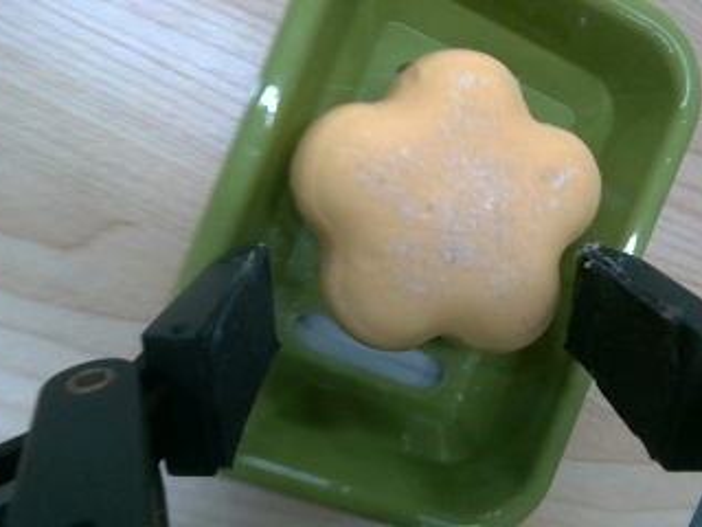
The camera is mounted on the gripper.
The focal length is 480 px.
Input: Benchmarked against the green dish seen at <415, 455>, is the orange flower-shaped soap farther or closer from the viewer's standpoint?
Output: closer
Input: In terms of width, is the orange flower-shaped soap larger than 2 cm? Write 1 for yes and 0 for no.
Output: 1
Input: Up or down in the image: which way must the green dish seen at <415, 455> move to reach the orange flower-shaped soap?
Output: up
